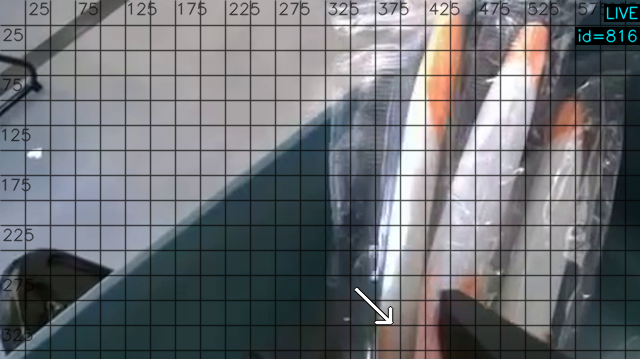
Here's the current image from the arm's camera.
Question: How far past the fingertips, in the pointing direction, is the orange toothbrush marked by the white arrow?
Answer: roughly 0.7 cm

